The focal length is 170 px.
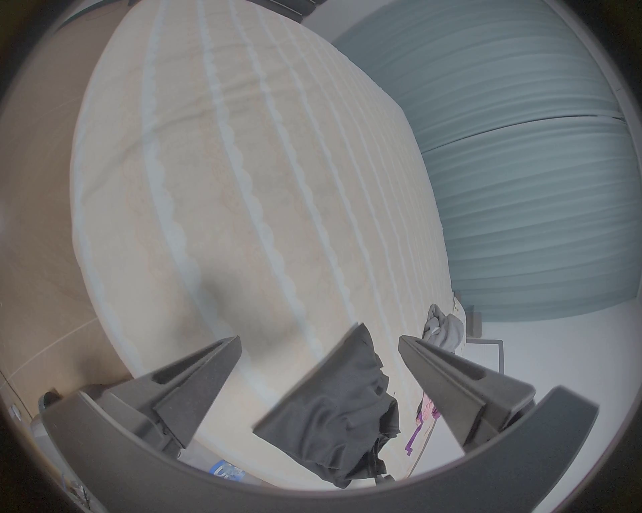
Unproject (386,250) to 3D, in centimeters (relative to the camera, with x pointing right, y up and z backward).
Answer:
(13.5, 1.3, -34.3)

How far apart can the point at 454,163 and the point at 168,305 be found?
1725mm

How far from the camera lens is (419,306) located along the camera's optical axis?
0.477 m

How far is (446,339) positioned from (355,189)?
553 mm

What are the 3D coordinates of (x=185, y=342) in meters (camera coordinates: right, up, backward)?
(-0.105, -0.066, -0.105)

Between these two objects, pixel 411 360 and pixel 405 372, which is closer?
pixel 411 360

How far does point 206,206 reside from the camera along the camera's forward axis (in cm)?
12.8

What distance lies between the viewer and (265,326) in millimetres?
154

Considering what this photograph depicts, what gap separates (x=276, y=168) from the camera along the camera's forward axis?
0.599 ft

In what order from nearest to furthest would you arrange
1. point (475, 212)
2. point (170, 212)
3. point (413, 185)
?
point (170, 212) < point (413, 185) < point (475, 212)

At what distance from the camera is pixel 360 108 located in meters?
0.378

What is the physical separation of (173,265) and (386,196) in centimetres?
40.9

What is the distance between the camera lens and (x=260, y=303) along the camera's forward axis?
0.505ft

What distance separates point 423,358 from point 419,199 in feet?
2.386

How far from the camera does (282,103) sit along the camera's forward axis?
0.642ft

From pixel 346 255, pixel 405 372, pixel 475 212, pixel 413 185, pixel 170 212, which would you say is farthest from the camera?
pixel 475 212

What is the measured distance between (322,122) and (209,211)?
0.250 metres

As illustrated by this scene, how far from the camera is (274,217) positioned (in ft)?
0.577

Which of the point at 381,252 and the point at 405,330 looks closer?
the point at 381,252

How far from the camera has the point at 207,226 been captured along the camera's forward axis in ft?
0.421

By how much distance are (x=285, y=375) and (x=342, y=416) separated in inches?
3.96

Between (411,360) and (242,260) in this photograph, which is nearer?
(411,360)

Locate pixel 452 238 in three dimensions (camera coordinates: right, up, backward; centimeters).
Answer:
(116.2, 16.0, -130.0)
